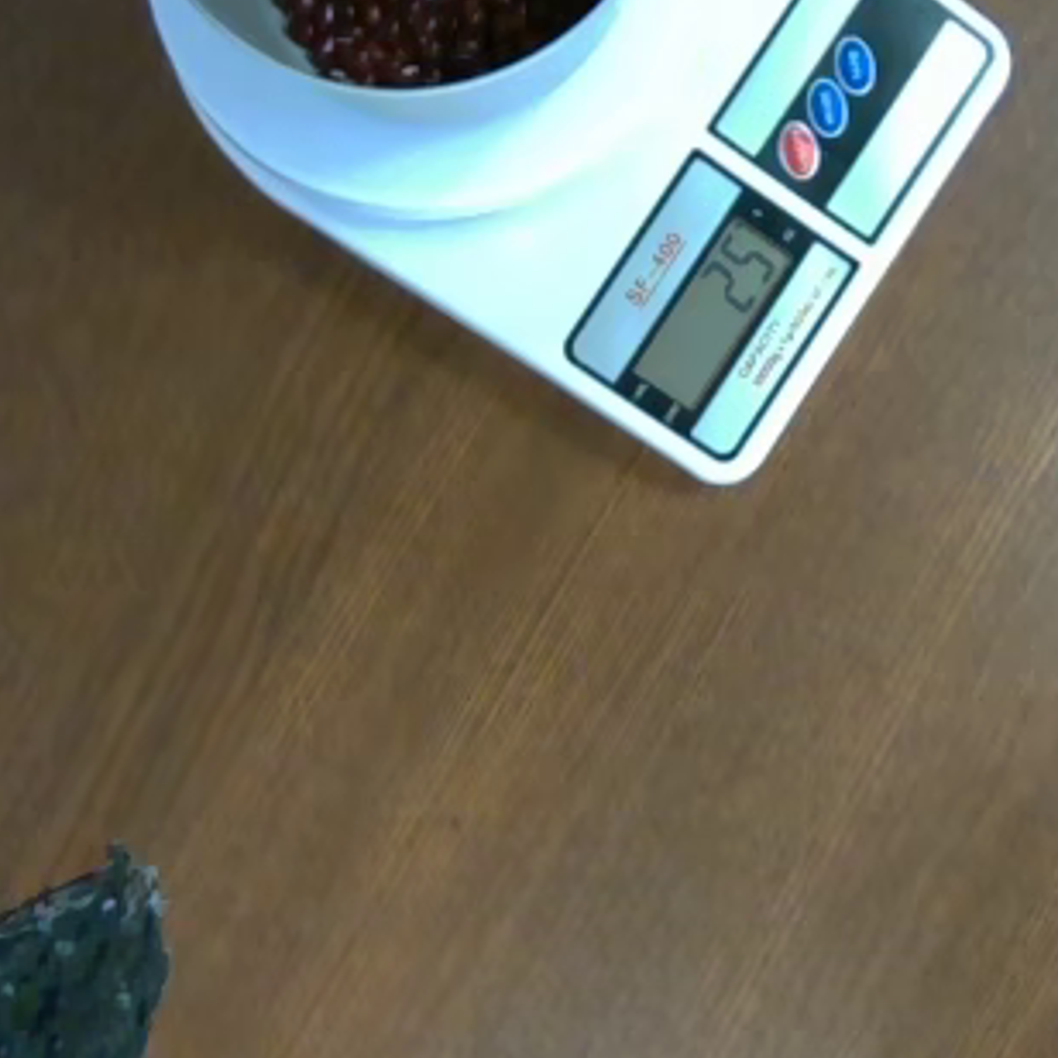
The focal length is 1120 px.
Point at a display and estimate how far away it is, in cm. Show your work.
Pixel: (747, 262)
Endpoints: (663, 394), (764, 234)
Apparent span = √((764 - 663)² + (394 - 234)²) = 189 px
True span ≈ 5.3 cm
Distance = focal length · true span / apparent span = 1120 · 5.3 / 189 = 31.4 cm
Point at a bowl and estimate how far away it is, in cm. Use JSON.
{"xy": [427, 104], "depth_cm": 25.2}
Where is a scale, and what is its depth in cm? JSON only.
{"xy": [647, 224], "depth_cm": 30.4}
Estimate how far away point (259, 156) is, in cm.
28.6
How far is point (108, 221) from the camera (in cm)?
32.3
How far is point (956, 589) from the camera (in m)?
0.324
